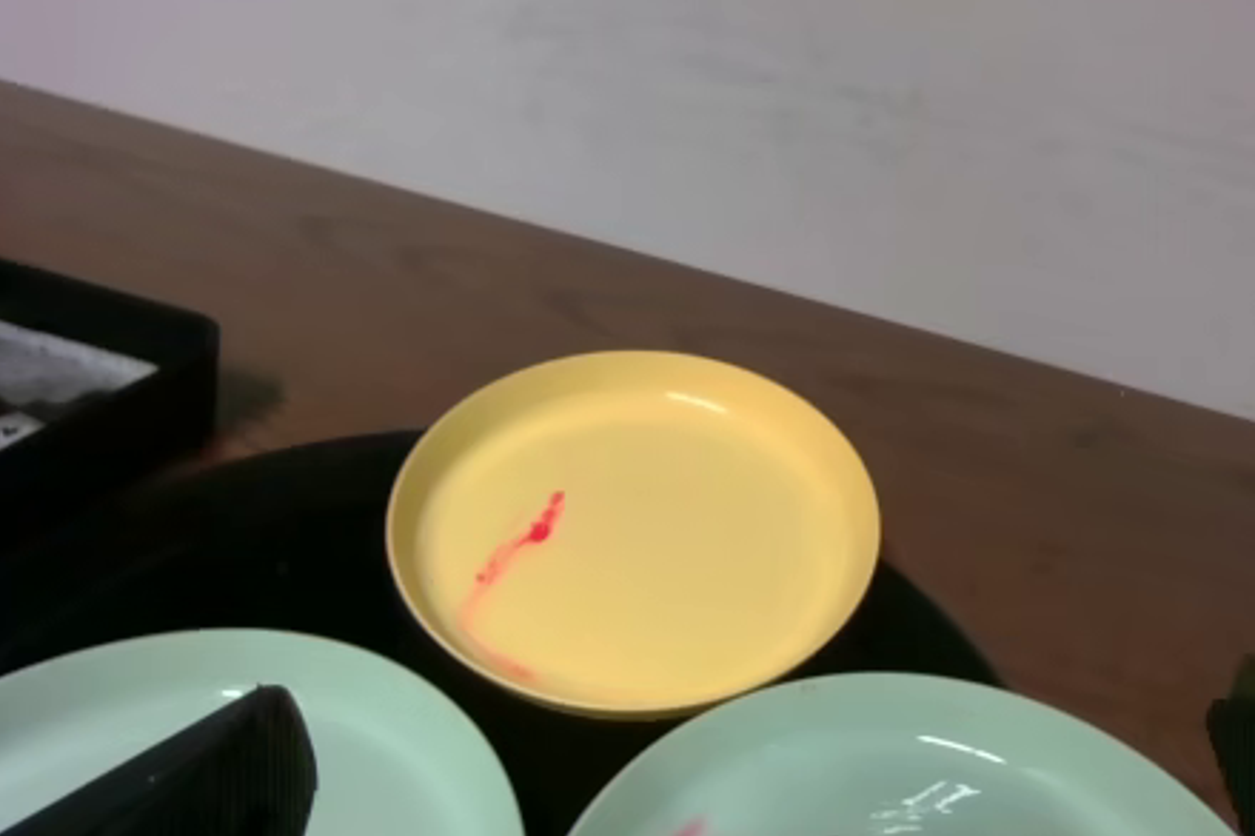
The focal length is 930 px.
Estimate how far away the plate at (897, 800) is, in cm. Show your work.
True span ~ 17.0 cm
Edge pixels: (597, 800), (1196, 800)
Apparent span = 1196 - 597 = 599 px
Depth = focal length * true span / apparent span = 930 * 17.0 / 599 = 26.4 cm
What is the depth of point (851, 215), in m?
0.598
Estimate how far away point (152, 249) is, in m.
0.560
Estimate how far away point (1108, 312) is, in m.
0.565
